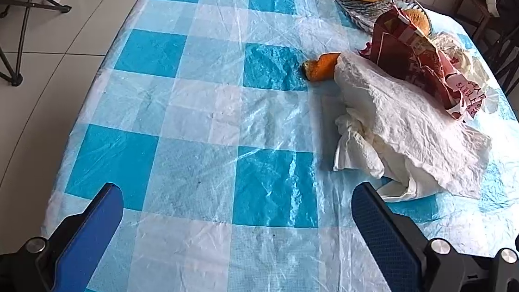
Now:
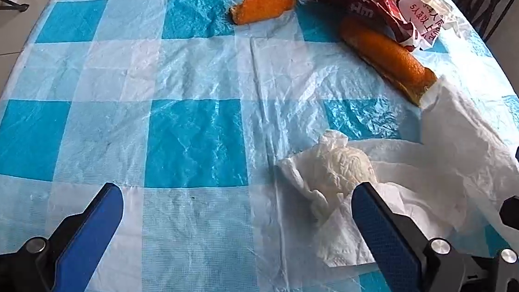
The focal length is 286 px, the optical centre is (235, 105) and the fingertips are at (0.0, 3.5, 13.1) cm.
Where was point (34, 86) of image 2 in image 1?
[117, 114]
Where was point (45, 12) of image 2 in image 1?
[120, 37]
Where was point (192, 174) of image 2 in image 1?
[273, 215]
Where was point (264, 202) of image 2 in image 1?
[329, 242]
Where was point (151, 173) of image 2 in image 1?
[239, 212]
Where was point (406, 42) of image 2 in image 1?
[453, 109]
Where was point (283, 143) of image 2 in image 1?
[346, 193]
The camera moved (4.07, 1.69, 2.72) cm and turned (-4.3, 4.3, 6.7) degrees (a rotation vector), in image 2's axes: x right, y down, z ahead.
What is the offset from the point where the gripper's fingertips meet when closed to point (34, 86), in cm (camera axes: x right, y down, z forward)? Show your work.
Match in image 1: (117, 114)
Lens distortion: too large to triangulate
Depth ≈ 16.6 cm
Right of the camera ≈ -14.2 cm
Down from the camera ≈ -1.4 cm
From the fingertips = (right, down, depth) - fingertips = (-14.2, -1.4, 16.6) - (0.0, 3.5, 13.1) = (-14.2, -4.9, 3.5) cm
Between the fingers? no
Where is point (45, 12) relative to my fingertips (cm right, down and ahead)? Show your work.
Match in image 1: (120, 37)
Lens distortion: too large to triangulate
Depth ≈ 21.0 cm
Right of the camera ≈ -17.5 cm
Down from the camera ≈ -8.6 cm
From the fingertips = (right, down, depth) - fingertips = (-17.5, -8.6, 21.0) - (0.0, 3.5, 13.1) = (-17.5, -12.1, 7.9) cm
Between the fingers? no
